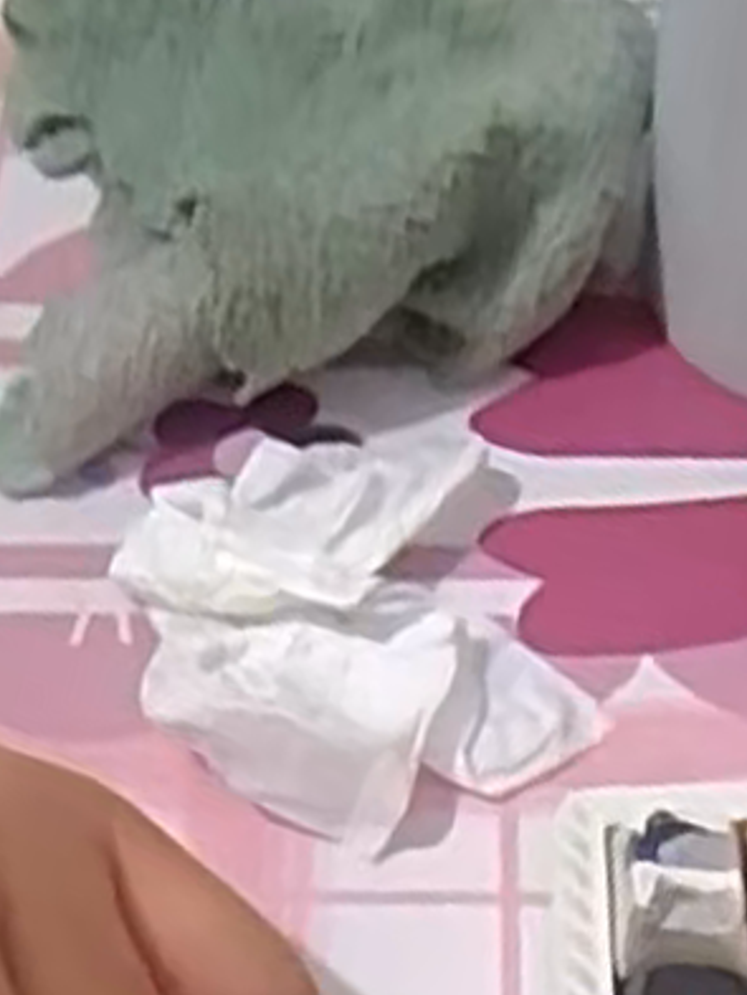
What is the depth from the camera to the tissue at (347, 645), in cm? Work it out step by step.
Opposite edges: (206, 479), (379, 856)
Real span across the view ~ 6.7 cm
Span in the image = sqrt((379 - 206)**2 + (856 - 479)**2) = 415 px
Focal length ~ 1920 px
Distance from the camera = focal length * real span / span in the image = 1920 * 6.7 / 415 = 31.0 cm
